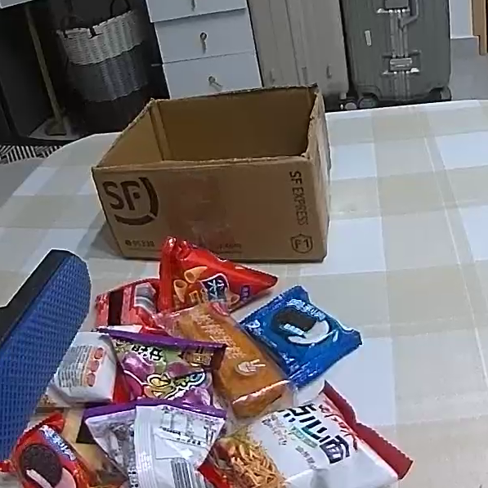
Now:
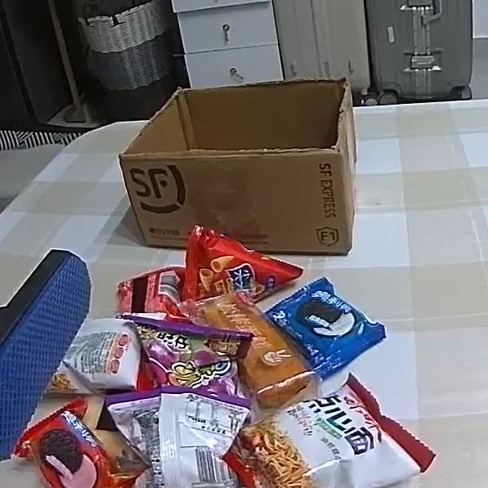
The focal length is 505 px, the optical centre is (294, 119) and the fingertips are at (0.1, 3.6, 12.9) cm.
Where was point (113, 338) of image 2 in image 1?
[89, 352]
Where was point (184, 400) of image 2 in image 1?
[159, 412]
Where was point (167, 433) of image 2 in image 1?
[143, 445]
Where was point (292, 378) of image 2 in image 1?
[267, 387]
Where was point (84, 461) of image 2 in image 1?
[64, 474]
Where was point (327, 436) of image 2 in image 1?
[302, 445]
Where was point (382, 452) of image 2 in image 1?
[359, 460]
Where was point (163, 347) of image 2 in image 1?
[138, 360]
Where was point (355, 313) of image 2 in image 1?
[329, 320]
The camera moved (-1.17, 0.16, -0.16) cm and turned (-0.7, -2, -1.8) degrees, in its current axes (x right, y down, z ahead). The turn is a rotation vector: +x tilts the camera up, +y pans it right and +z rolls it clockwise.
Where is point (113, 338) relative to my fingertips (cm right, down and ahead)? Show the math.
In image 1: (89, 352)
Lens distortion: too large to triangulate
Depth by eye ≈ 32.3 cm
Right of the camera ≈ -13.2 cm
Down from the camera ≈ 15.9 cm
From the fingertips = (right, down, depth) - fingertips = (-13.2, 15.9, 32.3) - (0.1, 3.6, 12.9) = (-13.3, 12.3, 19.4) cm
Between the fingers? no
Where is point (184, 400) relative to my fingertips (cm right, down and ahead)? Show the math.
In image 1: (159, 412)
Lens distortion: too large to triangulate
Depth by eye ≈ 27.2 cm
Right of the camera ≈ -6.9 cm
Down from the camera ≈ 17.4 cm
From the fingertips = (right, down, depth) - fingertips = (-6.9, 17.4, 27.2) - (0.1, 3.6, 12.9) = (-7.0, 13.8, 14.3) cm
Between the fingers? no
